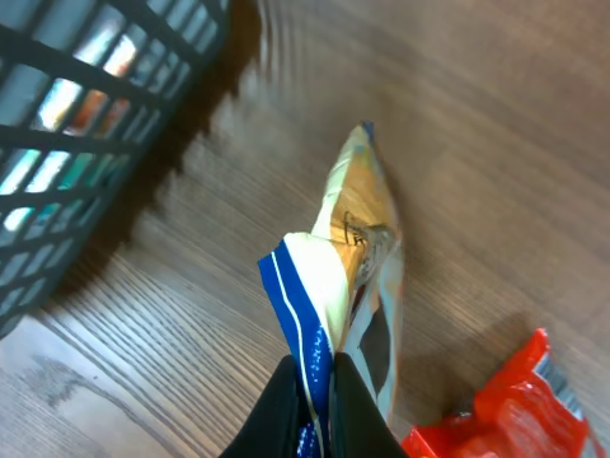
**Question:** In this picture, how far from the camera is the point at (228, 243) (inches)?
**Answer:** Roughly 12.9 inches from the viewpoint.

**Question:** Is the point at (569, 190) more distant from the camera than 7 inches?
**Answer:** Yes.

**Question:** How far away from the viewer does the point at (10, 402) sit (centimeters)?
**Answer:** Maybe 37.1 centimeters.

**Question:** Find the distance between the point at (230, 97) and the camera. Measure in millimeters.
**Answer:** The depth is 318 millimeters.

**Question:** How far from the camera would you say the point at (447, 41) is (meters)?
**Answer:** Maybe 0.292 meters.

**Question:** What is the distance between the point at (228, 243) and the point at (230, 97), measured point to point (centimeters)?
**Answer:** I get 11.3 centimeters.

